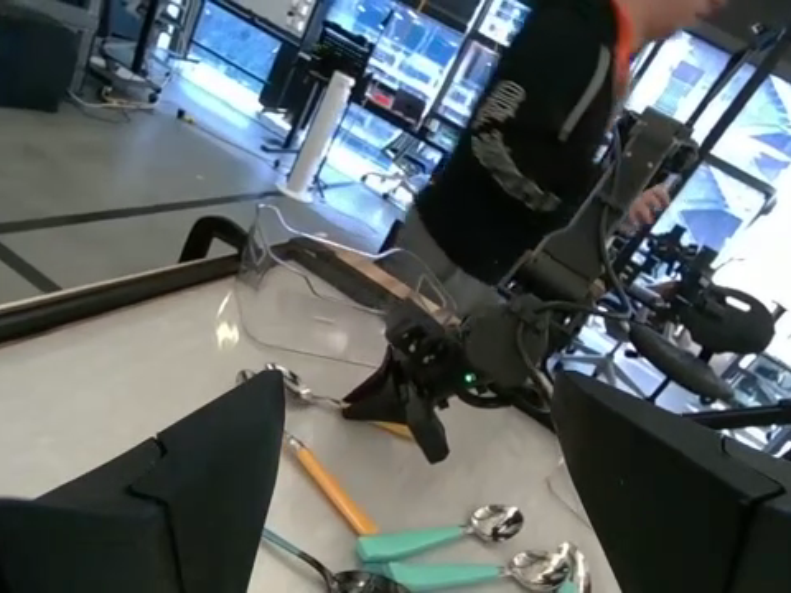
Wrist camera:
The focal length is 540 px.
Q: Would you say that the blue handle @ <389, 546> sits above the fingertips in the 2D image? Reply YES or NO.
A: NO.
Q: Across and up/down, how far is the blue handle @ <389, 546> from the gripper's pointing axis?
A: The sideways and vertical offset from the gripper's axis to the blue handle @ <389, 546> is 0.3 cm right and 26.4 cm down.
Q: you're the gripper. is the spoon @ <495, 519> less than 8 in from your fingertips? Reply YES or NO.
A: NO.
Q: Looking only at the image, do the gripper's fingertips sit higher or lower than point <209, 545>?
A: The gripper's fingertips are higher in the image.
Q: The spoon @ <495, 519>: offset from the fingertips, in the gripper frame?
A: The fingertips will meet the spoon @ <495, 519> after a gripper-frame move of 10.5 cm right, 30.7 cm down and 30.2 cm forward.
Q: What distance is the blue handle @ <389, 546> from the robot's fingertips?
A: The fingertips are 34.8 cm from the blue handle @ <389, 546>.
